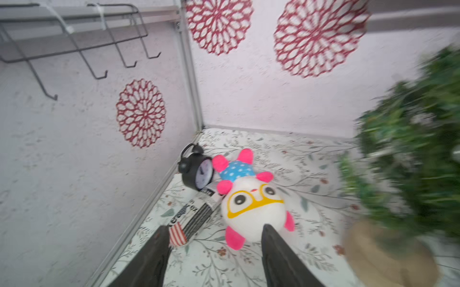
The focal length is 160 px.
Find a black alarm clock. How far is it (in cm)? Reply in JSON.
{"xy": [195, 168], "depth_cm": 37.9}
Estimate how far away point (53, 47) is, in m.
0.240
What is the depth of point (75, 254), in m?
0.319
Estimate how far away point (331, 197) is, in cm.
35.5
